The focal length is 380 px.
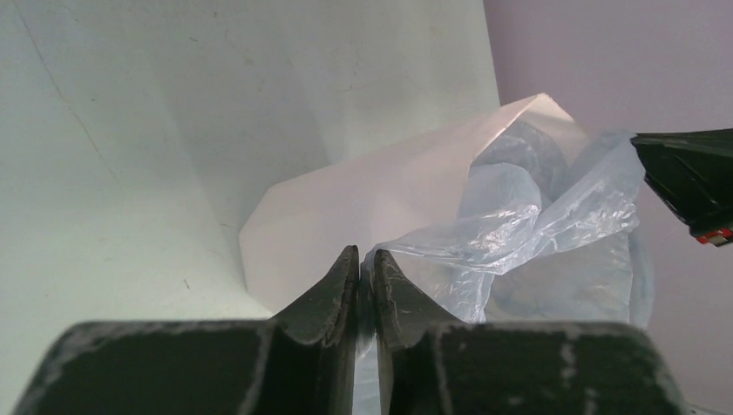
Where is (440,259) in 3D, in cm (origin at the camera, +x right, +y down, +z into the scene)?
(3.2, 2.2, 16.2)

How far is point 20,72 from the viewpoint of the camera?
27.9cm

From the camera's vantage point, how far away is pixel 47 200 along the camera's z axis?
289mm

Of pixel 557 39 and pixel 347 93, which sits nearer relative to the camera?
pixel 347 93

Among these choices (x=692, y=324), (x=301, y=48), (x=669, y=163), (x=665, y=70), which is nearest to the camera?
(x=669, y=163)

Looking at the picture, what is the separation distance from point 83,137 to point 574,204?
14.38 inches

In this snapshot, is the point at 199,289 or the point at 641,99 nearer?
the point at 199,289

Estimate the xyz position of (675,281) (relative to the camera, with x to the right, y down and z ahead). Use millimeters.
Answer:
(562, 134, 670)

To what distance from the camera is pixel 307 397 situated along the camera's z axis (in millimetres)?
50

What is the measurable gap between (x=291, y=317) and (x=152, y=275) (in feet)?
1.027

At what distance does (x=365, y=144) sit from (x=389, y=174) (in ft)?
0.929

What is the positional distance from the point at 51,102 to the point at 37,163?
0.049m

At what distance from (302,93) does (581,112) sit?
54.8 centimetres

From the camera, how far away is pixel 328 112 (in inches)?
18.15

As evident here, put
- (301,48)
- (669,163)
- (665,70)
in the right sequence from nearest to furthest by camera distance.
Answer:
(669,163) → (301,48) → (665,70)

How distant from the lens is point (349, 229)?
240 mm

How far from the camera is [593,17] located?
0.639 metres

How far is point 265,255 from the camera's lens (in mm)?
342

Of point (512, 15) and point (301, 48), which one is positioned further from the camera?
point (512, 15)

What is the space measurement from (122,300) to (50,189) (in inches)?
4.12

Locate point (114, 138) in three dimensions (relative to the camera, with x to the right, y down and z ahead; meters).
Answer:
(-0.214, -0.059, 0.317)

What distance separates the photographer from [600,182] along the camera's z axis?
0.226 m

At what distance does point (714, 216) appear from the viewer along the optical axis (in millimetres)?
267
